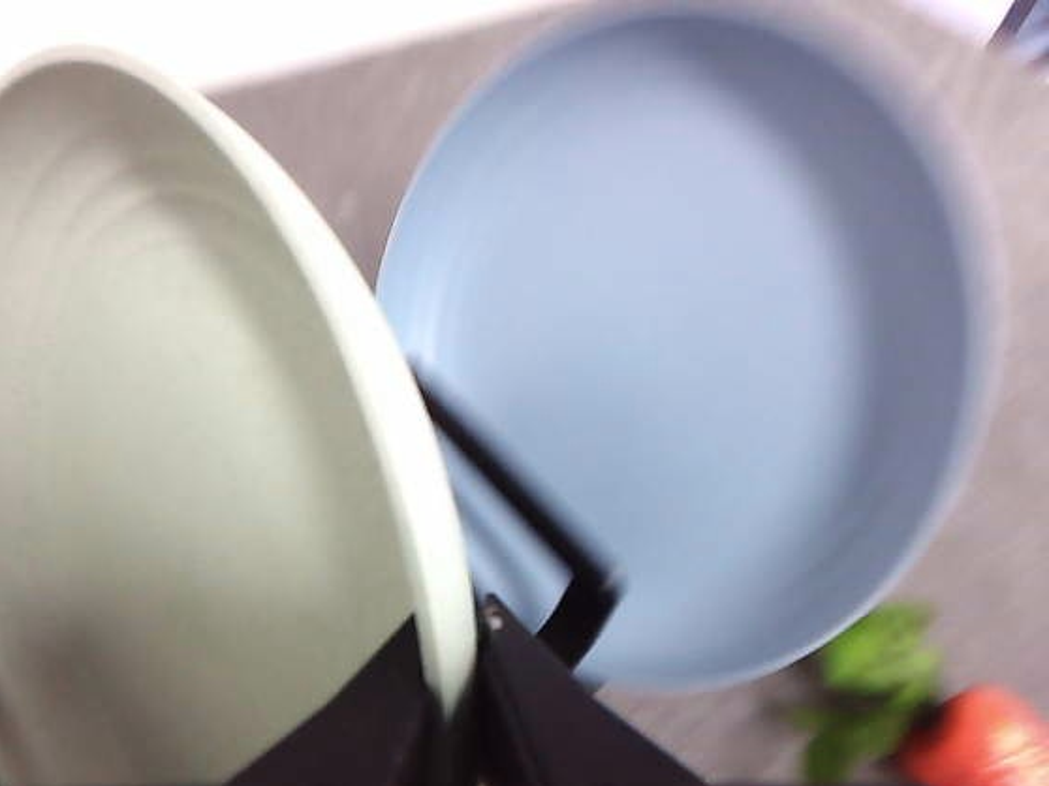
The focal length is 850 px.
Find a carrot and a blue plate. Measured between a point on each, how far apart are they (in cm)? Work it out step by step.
Carrot: pixel (984, 747), depth: about 27.5 cm
Blue plate: pixel (683, 267), depth: about 26.5 cm
Offset across the image: about 18.2 cm
Depth offset = 27.5 - 26.5 = 1.0 cm
Distance = sqrt(offset across the image^2 + depth offset^2) = sqrt(18.2^2 + 1.0^2) = 18.2 cm
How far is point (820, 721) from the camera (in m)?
0.309
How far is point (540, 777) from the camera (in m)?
0.080
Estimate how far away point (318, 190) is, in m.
0.483
